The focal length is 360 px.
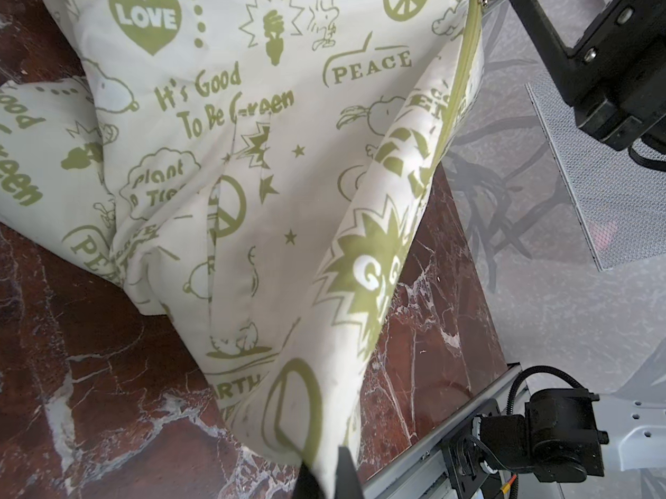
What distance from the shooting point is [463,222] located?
33.48 inches

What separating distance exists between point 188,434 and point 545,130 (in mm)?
704

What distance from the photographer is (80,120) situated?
196 mm

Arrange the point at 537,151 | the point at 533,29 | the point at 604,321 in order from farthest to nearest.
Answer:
the point at 537,151 → the point at 604,321 → the point at 533,29

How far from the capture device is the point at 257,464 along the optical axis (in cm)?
24.9

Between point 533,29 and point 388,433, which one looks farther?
point 388,433

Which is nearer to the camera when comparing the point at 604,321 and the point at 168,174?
the point at 168,174

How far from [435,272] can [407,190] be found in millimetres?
492

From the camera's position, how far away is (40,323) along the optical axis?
0.614 ft

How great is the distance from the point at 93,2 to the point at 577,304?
2.696 ft

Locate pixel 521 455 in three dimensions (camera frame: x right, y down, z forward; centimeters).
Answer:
(23.0, 23.5, 42.5)

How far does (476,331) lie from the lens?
64.0cm

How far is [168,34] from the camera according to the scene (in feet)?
0.58

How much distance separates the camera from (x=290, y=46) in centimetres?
19.7

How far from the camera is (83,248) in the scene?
18.5cm

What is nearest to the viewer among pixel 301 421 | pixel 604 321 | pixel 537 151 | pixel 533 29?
pixel 301 421

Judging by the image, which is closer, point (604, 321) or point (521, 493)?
point (521, 493)

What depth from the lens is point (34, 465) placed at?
0.17 m

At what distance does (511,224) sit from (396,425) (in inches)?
22.19

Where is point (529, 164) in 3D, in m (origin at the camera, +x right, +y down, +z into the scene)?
(0.418, -0.167, 0.768)

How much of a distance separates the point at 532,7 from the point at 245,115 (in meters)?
0.18

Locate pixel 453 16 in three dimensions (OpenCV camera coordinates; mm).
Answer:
(68, -123, 206)

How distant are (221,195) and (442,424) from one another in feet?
1.33
